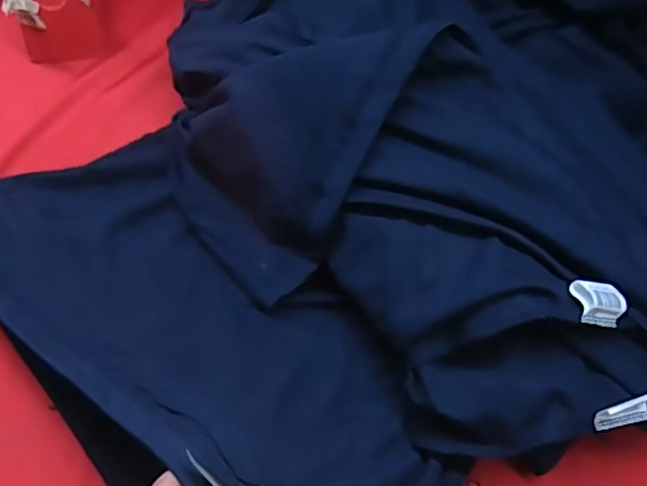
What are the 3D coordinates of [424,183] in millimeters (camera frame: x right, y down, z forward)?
(67, -36, 404)

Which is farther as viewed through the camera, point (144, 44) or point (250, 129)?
point (144, 44)

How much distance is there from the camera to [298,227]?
448 mm

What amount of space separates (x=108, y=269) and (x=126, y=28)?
0.298m

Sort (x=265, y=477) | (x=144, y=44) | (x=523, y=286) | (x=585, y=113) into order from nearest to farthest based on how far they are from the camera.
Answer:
(x=265, y=477) → (x=523, y=286) → (x=585, y=113) → (x=144, y=44)

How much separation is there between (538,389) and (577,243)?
3.70 inches

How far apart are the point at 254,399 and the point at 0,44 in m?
0.492

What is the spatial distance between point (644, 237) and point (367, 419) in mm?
216

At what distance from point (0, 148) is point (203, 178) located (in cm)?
20.6

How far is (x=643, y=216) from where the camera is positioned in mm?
397

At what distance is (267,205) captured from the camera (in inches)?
18.23

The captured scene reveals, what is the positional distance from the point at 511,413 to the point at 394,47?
0.249m

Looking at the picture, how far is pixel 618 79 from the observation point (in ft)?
1.751

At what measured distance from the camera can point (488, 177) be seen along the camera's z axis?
399 millimetres

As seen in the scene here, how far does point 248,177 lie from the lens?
467 mm

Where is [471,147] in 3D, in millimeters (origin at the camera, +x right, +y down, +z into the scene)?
(98, -60, 406)

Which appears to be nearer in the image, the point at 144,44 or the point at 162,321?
the point at 162,321

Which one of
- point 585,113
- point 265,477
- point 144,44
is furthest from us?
point 144,44

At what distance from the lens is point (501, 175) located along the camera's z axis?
15.69 inches

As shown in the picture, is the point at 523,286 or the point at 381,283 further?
the point at 381,283

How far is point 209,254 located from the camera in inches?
19.07

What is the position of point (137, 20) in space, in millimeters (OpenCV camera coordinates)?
(-195, -225, 653)

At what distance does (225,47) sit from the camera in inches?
18.55
